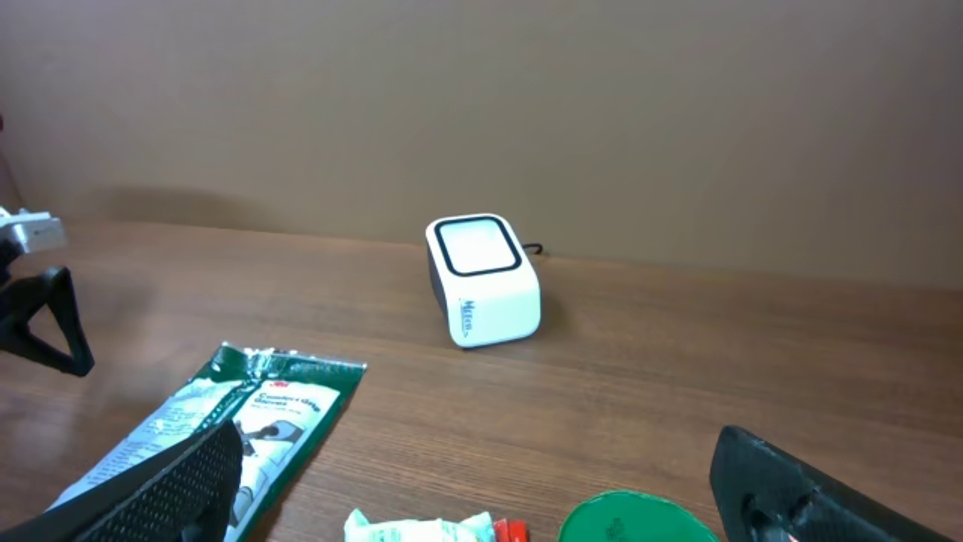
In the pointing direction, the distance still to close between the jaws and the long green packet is 230 millimeters.
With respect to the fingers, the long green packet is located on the left.
